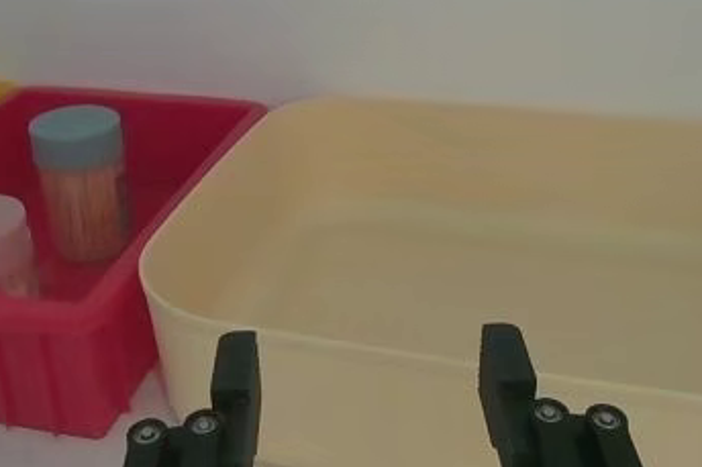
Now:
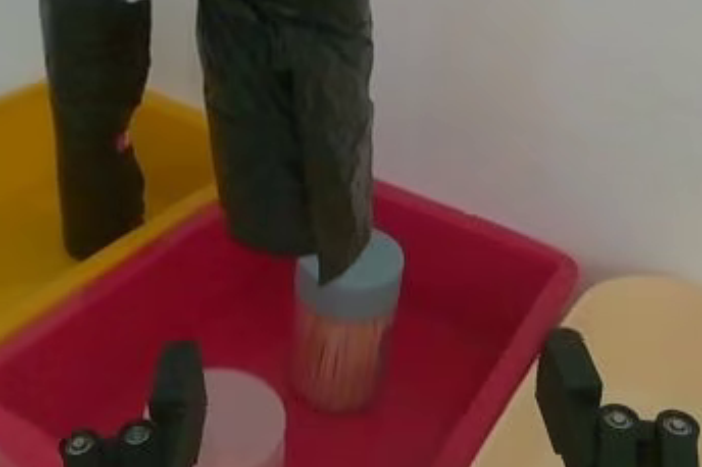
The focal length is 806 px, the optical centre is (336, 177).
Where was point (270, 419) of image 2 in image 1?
[11, 210]
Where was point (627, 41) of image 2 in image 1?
out of view
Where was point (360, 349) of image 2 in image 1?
[100, 199]
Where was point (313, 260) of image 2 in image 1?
[38, 122]
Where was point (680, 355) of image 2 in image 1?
[359, 156]
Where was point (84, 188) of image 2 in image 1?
out of view
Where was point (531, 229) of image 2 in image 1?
[233, 97]
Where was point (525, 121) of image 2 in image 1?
[203, 8]
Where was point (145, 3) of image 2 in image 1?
out of view
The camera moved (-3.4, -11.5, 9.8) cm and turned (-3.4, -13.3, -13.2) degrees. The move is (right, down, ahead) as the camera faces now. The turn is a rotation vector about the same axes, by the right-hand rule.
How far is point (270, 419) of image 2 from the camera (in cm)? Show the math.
Match in image 1: (11, 210)
Lens distortion: small
Without the rotation = (11, 210) rotated by (3.4, 13.3, 13.2) degrees = (218, 112)
Shift in y = 112 − 419 = -307 px
Pixels from centre = 112 − 177 = -65 px
Depth = (focal length × move down − pixels from centre × move ahead) ÷ shift = (806 × (-11.5) − (-65) × 9.8) ÷ (-307) = (-9269 − (-637)) ÷ (-307) = -8632 ÷ (-307) = 28.1 cm
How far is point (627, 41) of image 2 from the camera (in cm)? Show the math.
Match in image 1: out of view, so can't triangulate
Depth ≈ 37.9 cm
